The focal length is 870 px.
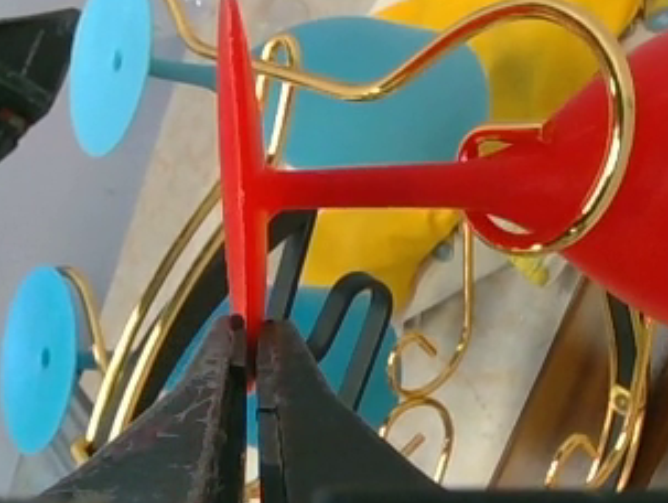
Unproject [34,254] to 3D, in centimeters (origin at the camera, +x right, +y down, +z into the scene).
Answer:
(-31.9, 0.3, 90.4)

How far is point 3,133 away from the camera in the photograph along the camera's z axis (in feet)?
1.69

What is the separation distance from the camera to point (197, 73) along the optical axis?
0.34 metres

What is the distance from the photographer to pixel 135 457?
0.09 metres

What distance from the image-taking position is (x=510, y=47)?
453 mm

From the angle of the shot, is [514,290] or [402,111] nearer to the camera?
[402,111]

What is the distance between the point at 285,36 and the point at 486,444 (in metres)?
0.33

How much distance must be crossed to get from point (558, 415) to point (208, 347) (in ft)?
1.21

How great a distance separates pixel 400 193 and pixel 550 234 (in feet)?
0.10

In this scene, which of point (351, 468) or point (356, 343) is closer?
point (351, 468)

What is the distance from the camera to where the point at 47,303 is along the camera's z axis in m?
0.35

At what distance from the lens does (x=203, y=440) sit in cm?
9.1

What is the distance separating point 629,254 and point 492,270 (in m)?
0.34

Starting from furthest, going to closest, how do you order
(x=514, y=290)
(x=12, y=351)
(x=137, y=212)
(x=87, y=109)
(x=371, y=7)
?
1. (x=137, y=212)
2. (x=371, y=7)
3. (x=514, y=290)
4. (x=12, y=351)
5. (x=87, y=109)

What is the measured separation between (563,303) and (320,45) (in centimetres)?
21.2

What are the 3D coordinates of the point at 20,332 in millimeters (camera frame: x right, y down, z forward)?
(-133, 34, 362)

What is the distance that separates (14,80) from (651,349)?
37.7 cm

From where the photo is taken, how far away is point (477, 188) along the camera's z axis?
0.545 feet

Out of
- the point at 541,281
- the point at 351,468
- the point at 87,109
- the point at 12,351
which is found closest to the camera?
the point at 351,468

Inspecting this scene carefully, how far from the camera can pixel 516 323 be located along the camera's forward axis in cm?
50.3

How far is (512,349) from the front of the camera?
0.50m

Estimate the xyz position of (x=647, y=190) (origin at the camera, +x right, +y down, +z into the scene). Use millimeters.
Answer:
(58, -11, 163)
